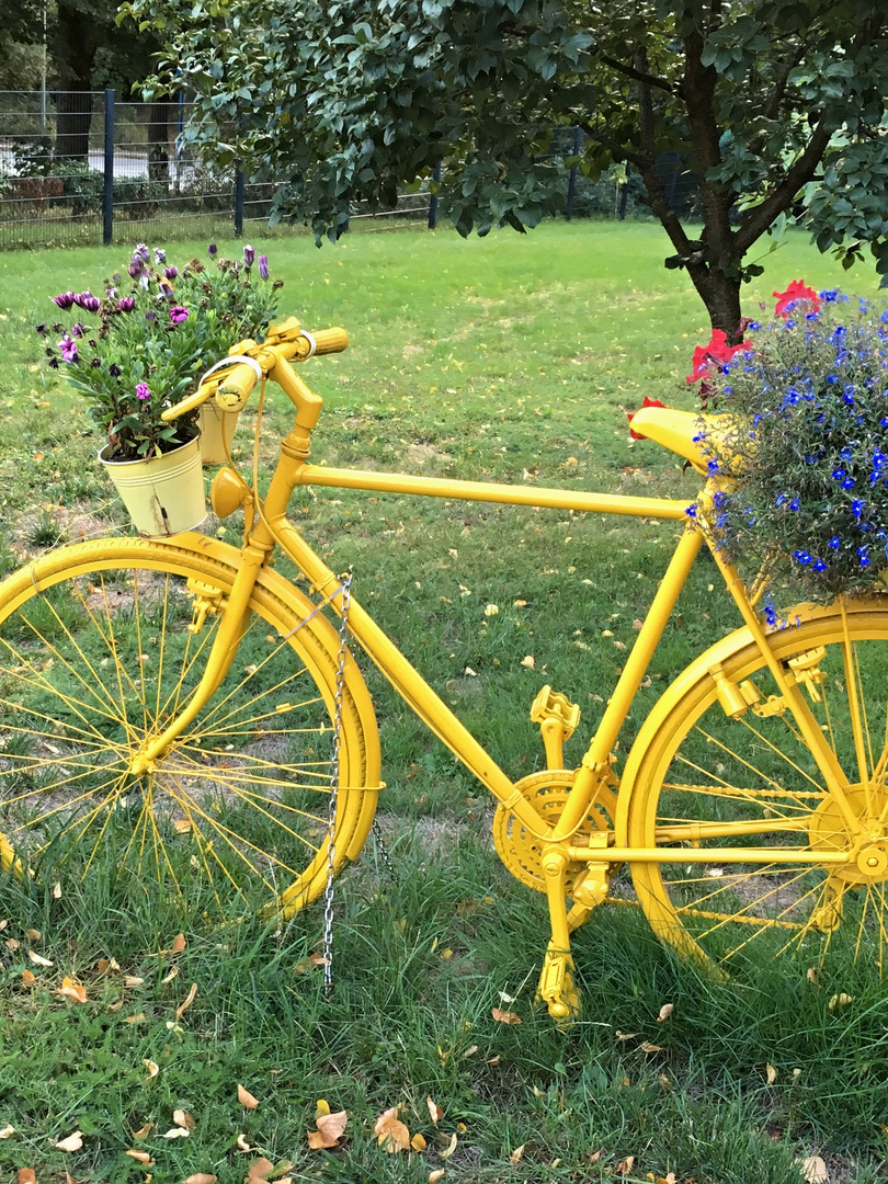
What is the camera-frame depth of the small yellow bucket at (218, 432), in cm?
260.2
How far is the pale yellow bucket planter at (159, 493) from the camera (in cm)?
250.8
